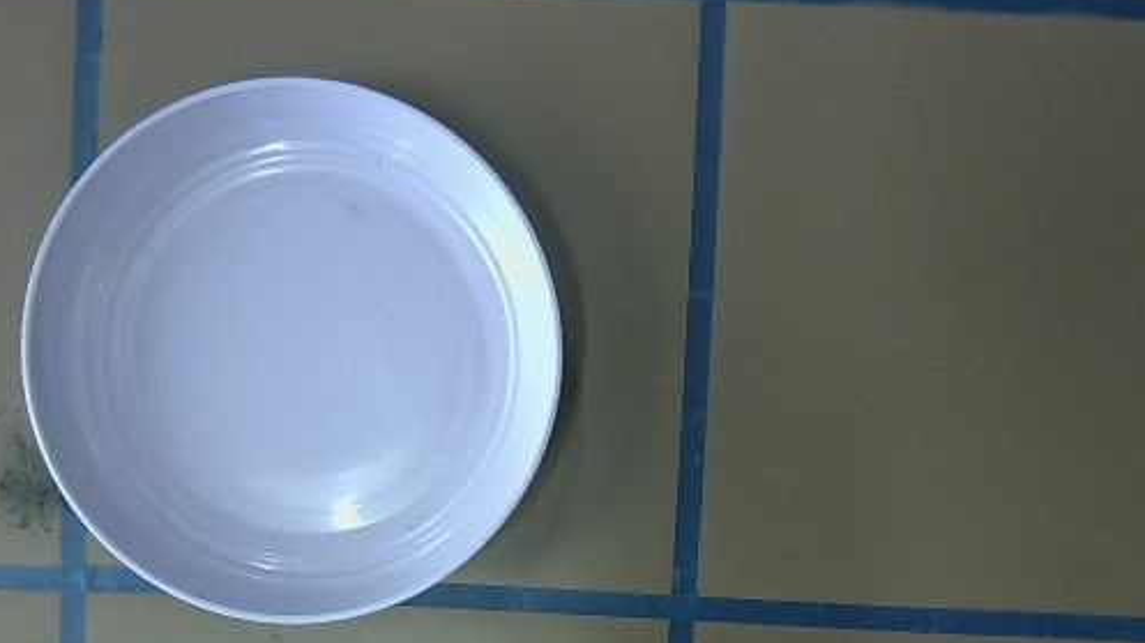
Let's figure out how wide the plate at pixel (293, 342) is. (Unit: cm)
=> 19.6 cm.
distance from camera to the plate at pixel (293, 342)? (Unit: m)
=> 0.408 m.
